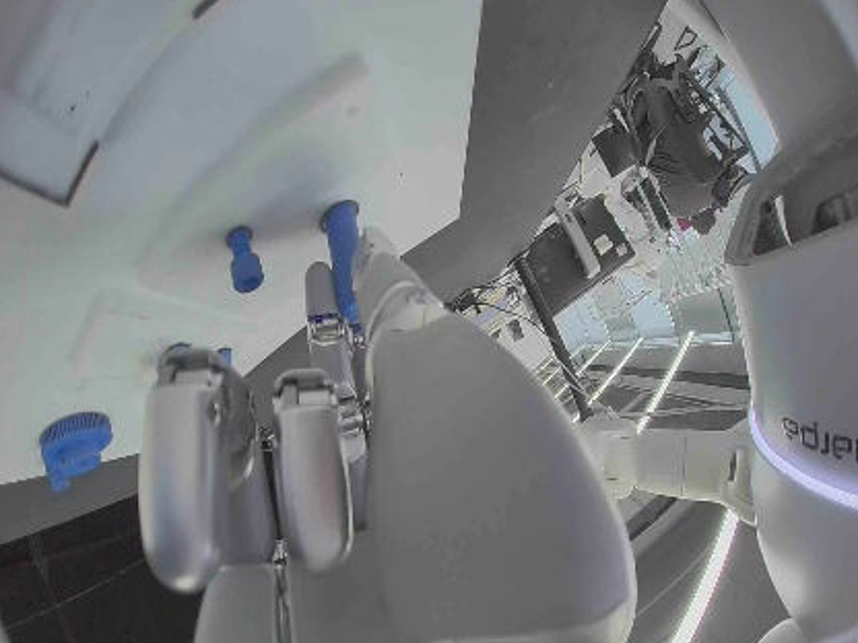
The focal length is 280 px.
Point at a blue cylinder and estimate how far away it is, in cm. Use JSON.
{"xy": [244, 266], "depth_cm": 9.4}
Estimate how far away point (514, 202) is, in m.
0.291
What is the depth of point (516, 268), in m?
0.595
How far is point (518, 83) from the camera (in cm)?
12.5
